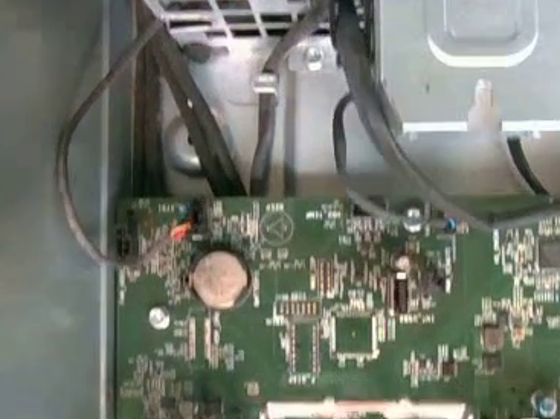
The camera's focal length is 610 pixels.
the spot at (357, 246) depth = 8.8 inches.
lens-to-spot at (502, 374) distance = 8.4 inches.
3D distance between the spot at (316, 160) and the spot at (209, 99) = 2.0 inches.
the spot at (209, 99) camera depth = 9.8 inches.
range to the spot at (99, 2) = 8.9 inches.
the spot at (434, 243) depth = 8.6 inches.
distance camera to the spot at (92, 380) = 8.5 inches.
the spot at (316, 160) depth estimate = 9.5 inches.
